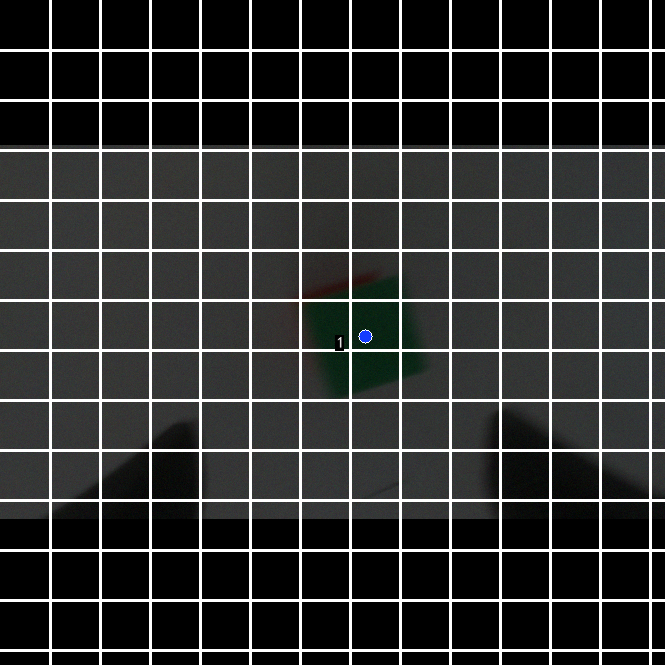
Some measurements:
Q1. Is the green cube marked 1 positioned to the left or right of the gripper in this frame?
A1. right

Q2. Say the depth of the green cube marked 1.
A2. 8.9 inches

